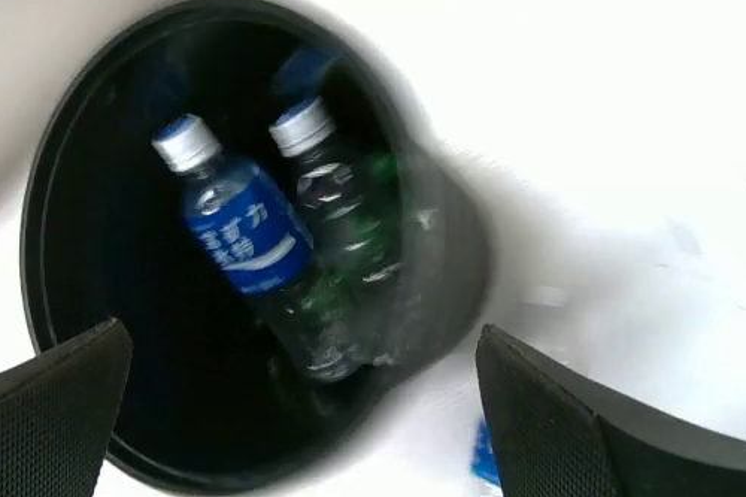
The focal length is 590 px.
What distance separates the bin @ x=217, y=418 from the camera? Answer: 13.4in.
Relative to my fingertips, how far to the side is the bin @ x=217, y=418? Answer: Left by 2.3in.
